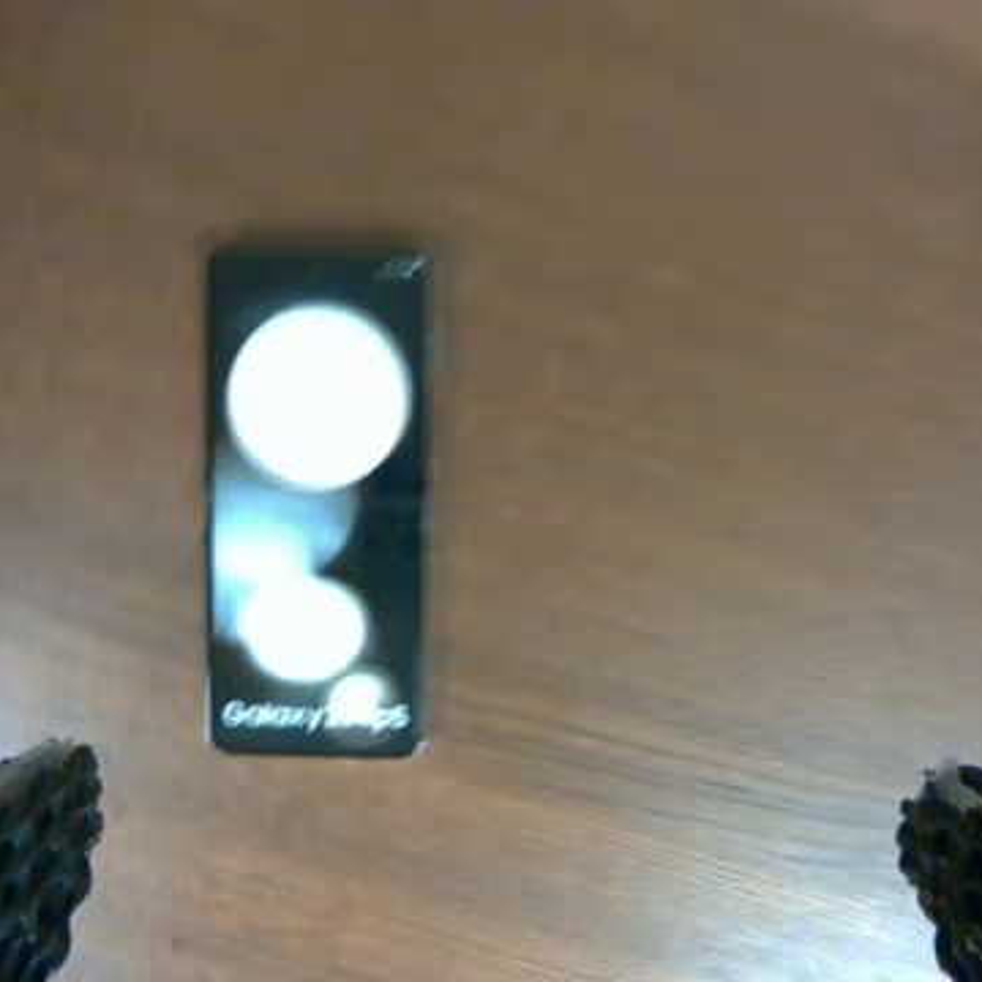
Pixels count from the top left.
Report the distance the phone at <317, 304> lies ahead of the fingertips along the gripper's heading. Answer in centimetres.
About 21.4 centimetres, forward only.
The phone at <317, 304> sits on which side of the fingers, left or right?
I'm going with left.
